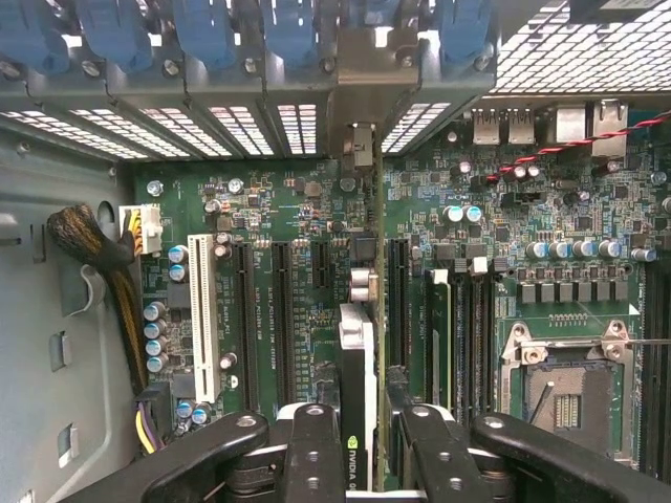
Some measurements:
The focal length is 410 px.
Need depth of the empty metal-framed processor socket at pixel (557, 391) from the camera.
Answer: 22.9 centimetres or so.
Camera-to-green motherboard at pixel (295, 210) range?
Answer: Roughly 21.9 centimetres from the viewpoint.
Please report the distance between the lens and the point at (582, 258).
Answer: The point at (582, 258) sits about 22.6 centimetres away.
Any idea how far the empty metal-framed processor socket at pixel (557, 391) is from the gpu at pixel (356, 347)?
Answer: Best guess: 15.4 centimetres.
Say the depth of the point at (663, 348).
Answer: The point at (663, 348) sits about 23.0 centimetres away.
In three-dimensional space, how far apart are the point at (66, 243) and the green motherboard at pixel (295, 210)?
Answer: Just about 10.6 centimetres.
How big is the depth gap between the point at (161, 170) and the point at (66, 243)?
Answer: It's 6.8 centimetres deeper.
